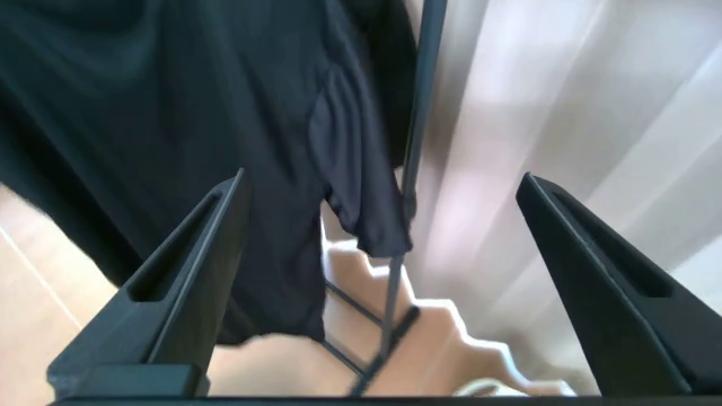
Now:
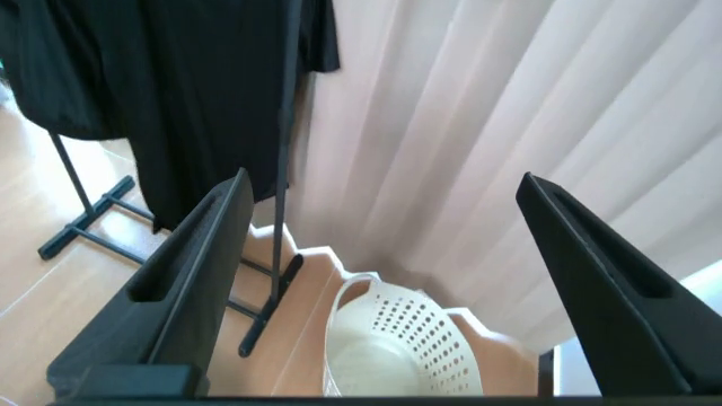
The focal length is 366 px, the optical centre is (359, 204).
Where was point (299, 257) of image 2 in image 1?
[415, 309]
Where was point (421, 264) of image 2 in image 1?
[566, 355]
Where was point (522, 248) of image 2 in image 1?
out of view
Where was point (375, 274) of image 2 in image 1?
[504, 347]
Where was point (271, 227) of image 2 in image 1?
[386, 267]
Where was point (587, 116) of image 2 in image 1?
out of view
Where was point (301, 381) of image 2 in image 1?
out of view
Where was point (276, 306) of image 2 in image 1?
[384, 364]
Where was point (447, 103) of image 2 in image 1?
[641, 185]
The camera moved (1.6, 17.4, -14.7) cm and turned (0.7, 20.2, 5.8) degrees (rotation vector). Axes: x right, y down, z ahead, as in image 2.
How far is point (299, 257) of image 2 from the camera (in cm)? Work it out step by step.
Same point in image 1: (415, 309)
Lens distortion: small
Without the rotation = (415, 309) rotated by (-0.7, -20.2, -5.8) degrees = (296, 315)
Disparity in y = 315 - 257 = 58 px
Pixels from centre = 315 - 204 = 111 px
Depth = (focal length * move down - pixels from centre * move ahead) / disparity = (366 * 17.4 - 111 * (-14.7)) / 58 = (6368.4 - (-1631.7)) / 58 = 8000.1 / 58 = 137.9 cm
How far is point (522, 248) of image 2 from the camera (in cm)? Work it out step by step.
Same point in image 1: out of view, so can't triangulate
Depth by eye ~ 103.8 cm
